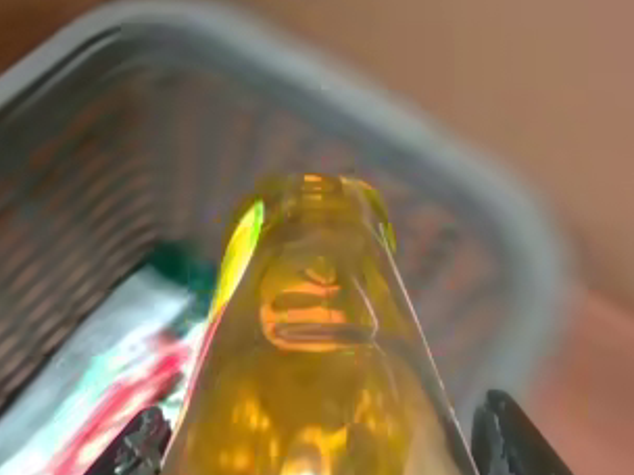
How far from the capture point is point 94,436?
0.469 meters

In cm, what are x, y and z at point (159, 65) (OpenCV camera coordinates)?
(-9.2, -10.0, 39.0)

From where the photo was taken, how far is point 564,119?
22.49 inches

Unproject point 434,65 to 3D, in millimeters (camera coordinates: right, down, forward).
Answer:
(107, -157, 608)

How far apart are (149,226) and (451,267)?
245mm

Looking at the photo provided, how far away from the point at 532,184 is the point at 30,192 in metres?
0.453

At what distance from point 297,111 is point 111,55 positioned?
0.108m

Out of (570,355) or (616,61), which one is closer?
(616,61)

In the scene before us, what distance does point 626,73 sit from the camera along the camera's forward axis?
50.9 centimetres

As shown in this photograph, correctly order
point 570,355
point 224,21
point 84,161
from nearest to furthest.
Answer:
point 224,21 → point 84,161 → point 570,355

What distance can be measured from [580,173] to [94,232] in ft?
1.368

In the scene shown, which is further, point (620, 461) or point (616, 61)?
point (620, 461)

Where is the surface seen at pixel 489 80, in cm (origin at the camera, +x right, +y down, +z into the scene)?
(15.1, -13.8, 58.5)

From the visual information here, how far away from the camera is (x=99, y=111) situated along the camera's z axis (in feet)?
1.284

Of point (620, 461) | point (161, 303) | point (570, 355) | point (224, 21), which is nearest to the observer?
point (224, 21)

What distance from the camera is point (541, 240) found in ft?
1.134

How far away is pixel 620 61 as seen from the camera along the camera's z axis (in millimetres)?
504

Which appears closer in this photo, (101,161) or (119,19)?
(119,19)

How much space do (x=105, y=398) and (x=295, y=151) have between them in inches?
9.02

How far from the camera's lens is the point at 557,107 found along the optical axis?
0.566 metres

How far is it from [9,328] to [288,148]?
8.56 inches

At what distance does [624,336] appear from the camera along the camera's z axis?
26.08 inches

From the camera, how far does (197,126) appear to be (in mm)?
429
